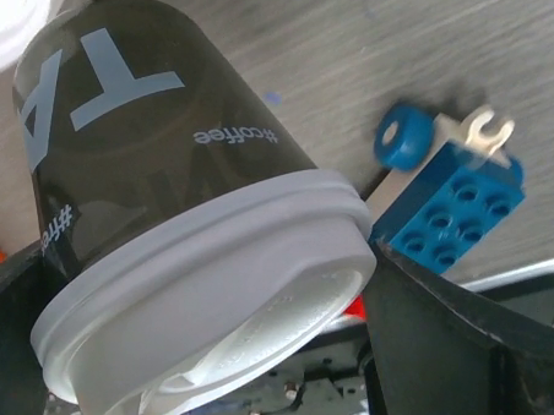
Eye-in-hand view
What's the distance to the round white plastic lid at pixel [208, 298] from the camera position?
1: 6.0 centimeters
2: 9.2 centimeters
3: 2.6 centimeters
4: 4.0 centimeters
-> 2
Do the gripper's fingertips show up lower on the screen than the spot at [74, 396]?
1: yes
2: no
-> 2
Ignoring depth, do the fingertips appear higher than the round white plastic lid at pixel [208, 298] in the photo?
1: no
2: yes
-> 2
